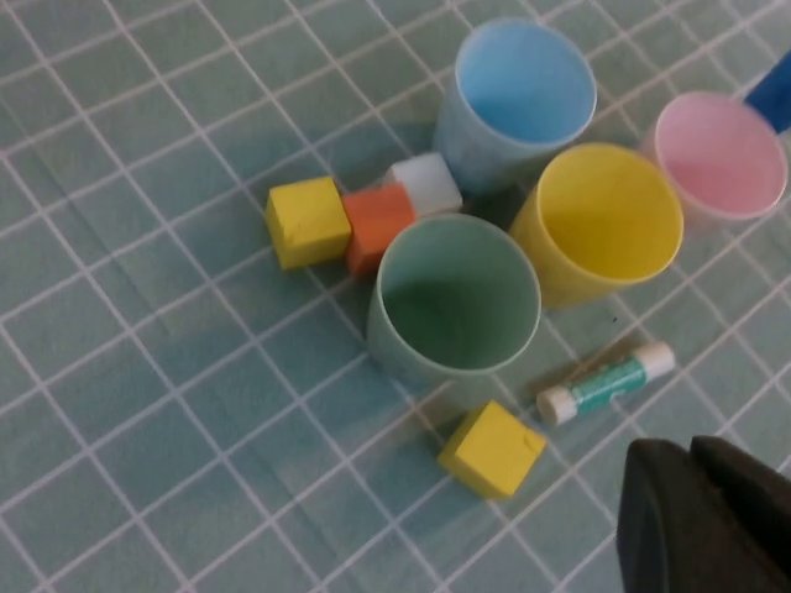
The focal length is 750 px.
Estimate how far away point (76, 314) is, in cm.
38.0
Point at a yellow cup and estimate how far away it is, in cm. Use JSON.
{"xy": [600, 222], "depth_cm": 42.3}
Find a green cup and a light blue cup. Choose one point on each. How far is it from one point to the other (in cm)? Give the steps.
Green cup: at (454, 311), depth ≈ 41.0 cm
Light blue cup: at (520, 98), depth ≈ 43.5 cm
Offset in the image plane ≈ 12.9 cm
Depth offset = 43.5 - 41.0 = 2.5 cm
Distance = sqrt(offset in the image plane^2 + depth offset^2) = sqrt(12.9^2 + 2.5^2) = 13.1 cm
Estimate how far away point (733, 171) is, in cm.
43.0
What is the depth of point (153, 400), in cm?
37.4
